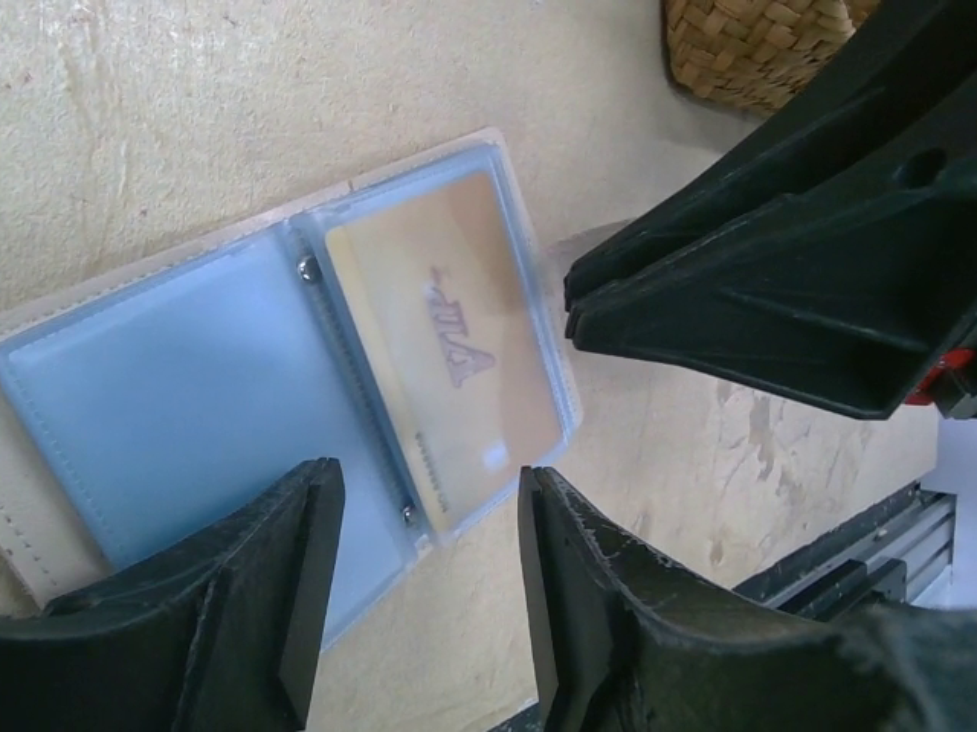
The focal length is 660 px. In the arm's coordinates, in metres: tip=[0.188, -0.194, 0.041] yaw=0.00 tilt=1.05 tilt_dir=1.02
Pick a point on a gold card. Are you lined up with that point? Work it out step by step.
Gold card: at (423, 263)
Going straight down, the gripper lands at: (363, 464)
Error right in the image ~ 0.012 m
Error up in the image ~ 0.052 m
Image right, in the arm's axes = (cos(yaw), sin(yaw)) = (cos(0.00), sin(0.00)) = (1.000, 0.000)
Image up, in the arm's axes = (-sin(yaw), cos(yaw)) = (0.000, 1.000)
Move = error right * image right + error up * image up = 0.012 * (1.000, 0.000) + 0.052 * (0.000, 1.000) = (0.012, 0.052) m
New position = tip + move = (0.188, -0.194) + (0.012, 0.052) = (0.200, -0.142) m
Length of the move = sqrt(0.012**2 + 0.052**2) = 0.053 m
Lined up (within 0.02 m)? 0.053 >= 0.02, so no
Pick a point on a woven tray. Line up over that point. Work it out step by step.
Woven tray: at (751, 46)
Going straight down, the gripper lands at: (363, 464)
Error right in the image ~ 0.146 m
Error up in the image ~ 0.144 m
Image right, in the arm's axes = (cos(yaw), sin(yaw)) = (cos(0.00), sin(0.00)) = (1.000, 0.000)
Image up, in the arm's axes = (-sin(yaw), cos(yaw)) = (0.000, 1.000)
Move = error right * image right + error up * image up = 0.146 * (1.000, 0.000) + 0.144 * (0.000, 1.000) = (0.146, 0.144) m
New position = tip + move = (0.188, -0.194) + (0.146, 0.144) = (0.334, -0.050) m
Length of the move = sqrt(0.146**2 + 0.144**2) = 0.205 m
Lined up before moving (within 0.02 m)? 0.205 >= 0.02, so no
